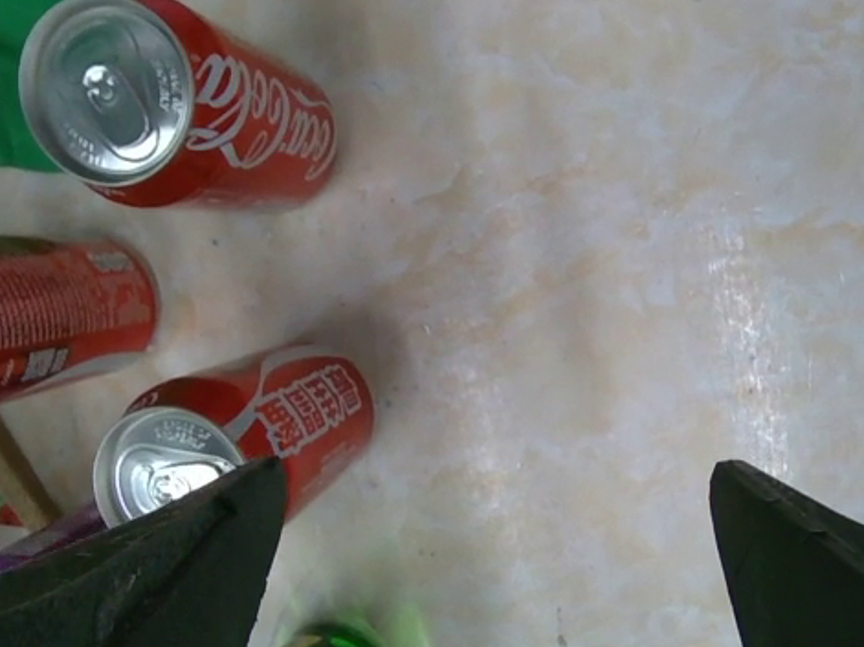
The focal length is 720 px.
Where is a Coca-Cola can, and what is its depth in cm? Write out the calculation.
Location: (151, 103)
Opposite edges: (177, 2), (177, 202)
Size in pixels = 202 - 2 = 200 px
Physical size: about 5.8 cm
Depth = focal length * physical size / size in pixels = 720 * 5.8 / 200 = 20.9 cm
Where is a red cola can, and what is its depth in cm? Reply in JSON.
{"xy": [292, 402], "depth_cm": 25.5}
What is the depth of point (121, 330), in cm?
30.7
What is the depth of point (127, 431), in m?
0.226
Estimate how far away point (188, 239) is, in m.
0.332
